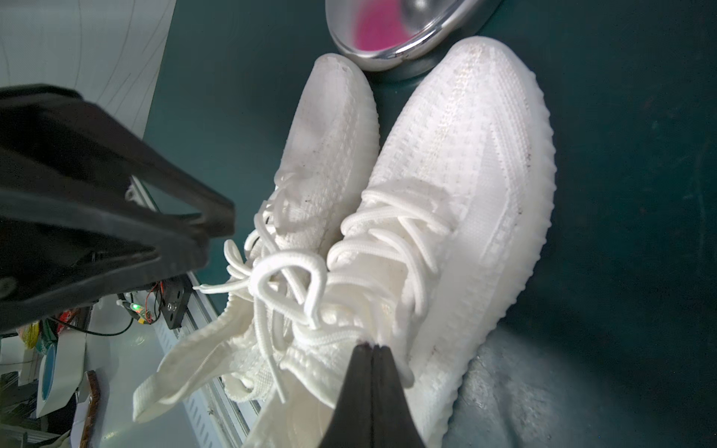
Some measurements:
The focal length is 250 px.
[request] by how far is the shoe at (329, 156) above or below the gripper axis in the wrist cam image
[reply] up by 49 mm
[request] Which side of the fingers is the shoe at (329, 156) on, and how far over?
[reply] left by 24 mm
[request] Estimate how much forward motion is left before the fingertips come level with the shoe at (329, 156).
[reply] approx. 104 mm
